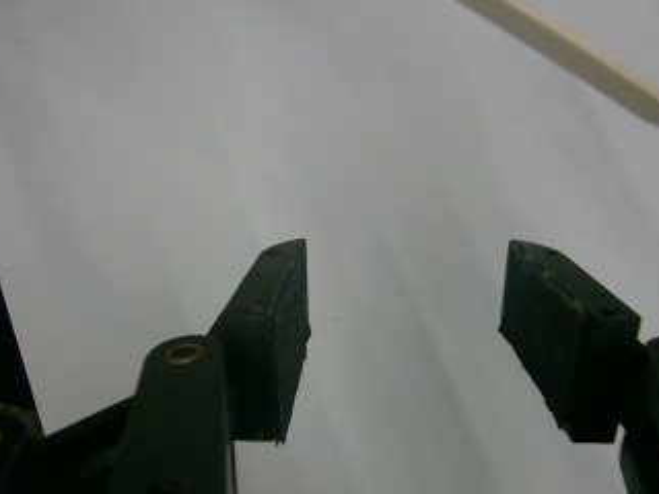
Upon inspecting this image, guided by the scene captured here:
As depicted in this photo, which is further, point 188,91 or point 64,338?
point 188,91

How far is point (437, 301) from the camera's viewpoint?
218 mm

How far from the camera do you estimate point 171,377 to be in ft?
0.21

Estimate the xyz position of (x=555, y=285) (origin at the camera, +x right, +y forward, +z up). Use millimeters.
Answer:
(42, 80, -7)

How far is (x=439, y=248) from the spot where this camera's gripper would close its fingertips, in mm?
120

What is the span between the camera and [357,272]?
221mm

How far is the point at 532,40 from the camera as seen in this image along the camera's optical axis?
25.4 cm

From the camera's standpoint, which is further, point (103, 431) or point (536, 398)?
point (536, 398)

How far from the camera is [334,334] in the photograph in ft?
0.71

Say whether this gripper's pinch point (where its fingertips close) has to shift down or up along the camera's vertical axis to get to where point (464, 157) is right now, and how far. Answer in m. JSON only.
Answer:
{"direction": "up", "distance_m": 0.057}

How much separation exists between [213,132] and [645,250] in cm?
23.7

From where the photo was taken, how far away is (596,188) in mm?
233

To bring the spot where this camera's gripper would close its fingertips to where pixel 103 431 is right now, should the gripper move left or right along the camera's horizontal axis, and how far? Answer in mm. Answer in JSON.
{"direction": "left", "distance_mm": 50}

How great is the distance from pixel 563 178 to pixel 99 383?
9.98 inches

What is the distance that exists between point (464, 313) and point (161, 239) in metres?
0.15

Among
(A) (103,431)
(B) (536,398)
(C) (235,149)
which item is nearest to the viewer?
(A) (103,431)

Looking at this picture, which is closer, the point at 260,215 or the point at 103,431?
the point at 103,431

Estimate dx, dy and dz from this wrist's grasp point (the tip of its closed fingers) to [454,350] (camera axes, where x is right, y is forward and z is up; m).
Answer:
(0.042, 0.102, -0.042)

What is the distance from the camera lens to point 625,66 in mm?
251

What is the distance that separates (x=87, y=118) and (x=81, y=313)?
0.10m

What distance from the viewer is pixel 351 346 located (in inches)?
8.42

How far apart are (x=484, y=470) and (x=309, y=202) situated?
153 mm

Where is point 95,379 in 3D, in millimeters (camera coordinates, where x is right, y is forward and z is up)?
(-106, 212, -61)

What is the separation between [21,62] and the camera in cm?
24.6

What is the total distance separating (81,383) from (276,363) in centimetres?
17.7

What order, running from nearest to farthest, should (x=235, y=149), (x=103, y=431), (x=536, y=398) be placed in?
(x=103, y=431) < (x=536, y=398) < (x=235, y=149)

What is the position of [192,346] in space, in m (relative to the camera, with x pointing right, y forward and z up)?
(-0.021, 0.072, -0.016)
